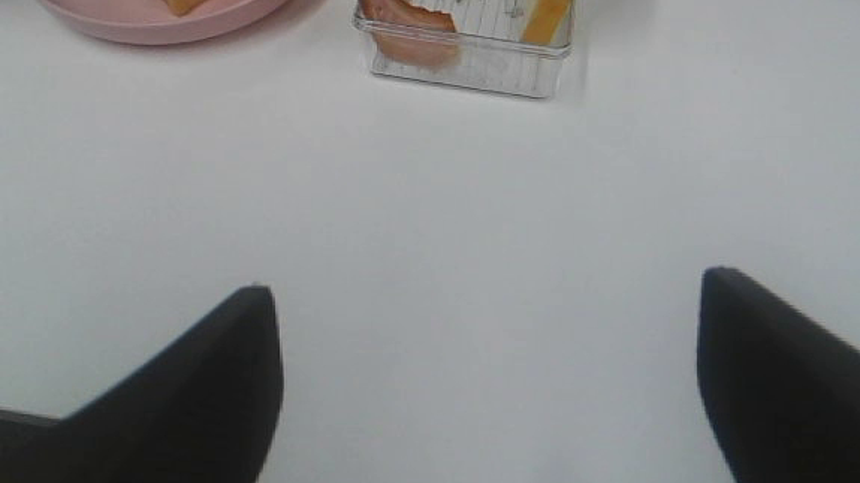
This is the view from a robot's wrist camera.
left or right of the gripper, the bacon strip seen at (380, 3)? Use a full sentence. To center on the bacon strip seen at (380, 3), the arm must translate left.
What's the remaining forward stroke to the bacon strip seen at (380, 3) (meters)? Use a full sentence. Depth-wise, along the approach, the bacon strip seen at (380, 3) lies in front of the fingers by 0.351 m.
